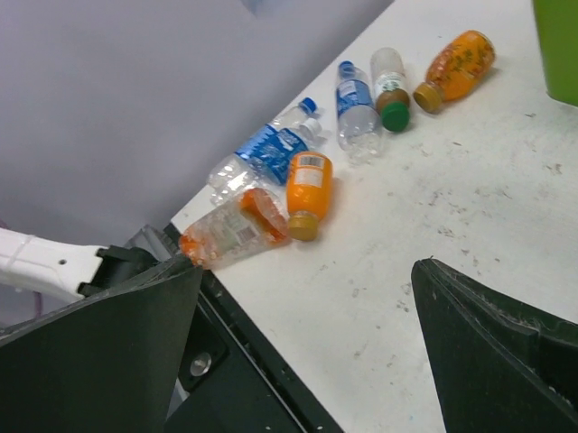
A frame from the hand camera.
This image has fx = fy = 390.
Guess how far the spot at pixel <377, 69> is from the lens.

24.2 inches

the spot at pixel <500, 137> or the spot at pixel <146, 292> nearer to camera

the spot at pixel <146, 292>

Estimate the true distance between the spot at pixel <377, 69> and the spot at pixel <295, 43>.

10.1 inches

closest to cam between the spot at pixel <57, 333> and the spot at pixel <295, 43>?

the spot at pixel <57, 333>

